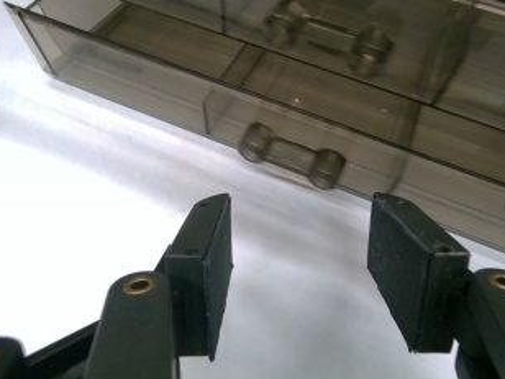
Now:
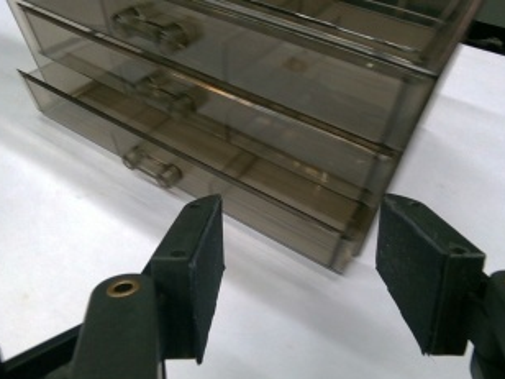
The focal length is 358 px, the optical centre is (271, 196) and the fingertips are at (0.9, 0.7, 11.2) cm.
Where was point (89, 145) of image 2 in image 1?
[151, 123]
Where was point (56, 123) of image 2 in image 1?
[82, 91]
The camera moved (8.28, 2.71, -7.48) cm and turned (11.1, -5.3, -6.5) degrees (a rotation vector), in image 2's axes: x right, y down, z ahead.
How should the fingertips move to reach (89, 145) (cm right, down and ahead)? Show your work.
In image 1: (151, 123)
Lens distortion: small
With the camera's turn undone = (151, 123) rotated by (-11.1, 5.3, 6.5) degrees = (194, 184)
Disparity in x = 194 - 89 = 105 px
Pixels from centre = 194 - 271 = -77 px
Depth = (focal length × move right - pixels from centre × move ahead) / disparity = (358 × 8.28 - (-77) × (-7.48)) / 105 = (2964.24 - 575.96) / 105 = 2388.28 / 105 = 22.7 cm
Right of the camera ≈ -11.7 cm
Down from the camera ≈ -3.3 cm
From the fingertips = (right, down, depth) - fingertips = (-11.7, -3.3, 22.7) - (0.9, 0.7, 11.2) = (-12.6, -4.0, 11.5) cm
Would closing now pinch that exact spot? no
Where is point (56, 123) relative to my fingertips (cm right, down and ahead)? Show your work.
In image 1: (82, 91)
Lens distortion: small
With the camera's turn undone = (82, 91) rotated by (-11.1, 5.3, 6.5) degrees = (137, 149)
Disparity in x = 137 - 56 = 81 px
Pixels from centre = 137 - 271 = -134 px
Depth = (focal length × move right - pixels from centre × move ahead) / disparity = (358 × 8.28 - (-134) × (-7.48)) / 81 = (2964.24 - 1002.32) / 81 = 1961.92 / 81 = 24.2 cm
Right of the camera ≈ -14.7 cm
Down from the camera ≈ -5.0 cm
From the fingertips = (right, down, depth) - fingertips = (-14.7, -5.0, 24.2) - (0.9, 0.7, 11.2) = (-15.6, -5.7, 13.0) cm
Would closing now pinch that exact spot? no
